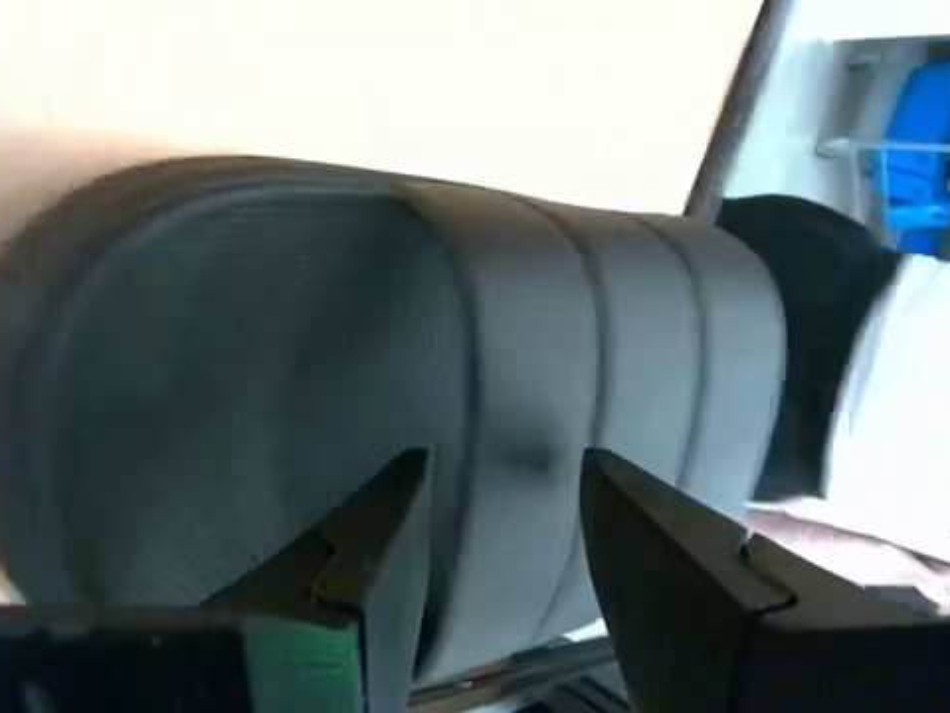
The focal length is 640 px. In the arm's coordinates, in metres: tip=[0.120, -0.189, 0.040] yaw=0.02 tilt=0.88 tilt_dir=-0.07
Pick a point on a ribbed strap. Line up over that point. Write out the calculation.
Ribbed strap: pixel (541, 337)
Going straight down, the gripper lands at: (479, 471)
Offset right in the picture ≈ 0.016 m
Offset up in the picture ≈ 0.020 m
Picture right, in the arm's axes = (cos(yaw), sin(yaw)) = (cos(0.02), sin(0.02)) = (1.000, 0.020)
Picture up, in the arm's axes = (-sin(yaw), cos(yaw)) = (-0.020, 1.000)
Move = offset right · picture right + offset up · picture up = 0.016 · (1.000, 0.020) + 0.020 · (-0.020, 1.000) = (0.016, 0.020) m
Target = tip + move = (0.120, -0.189) + (0.016, 0.020) = (0.136, -0.169) m
Length of the move = √(0.016² + 0.020²) = 0.026 m
Lined up before moving (within 0.02 m)? 0.026 ≥ 0.02, so no
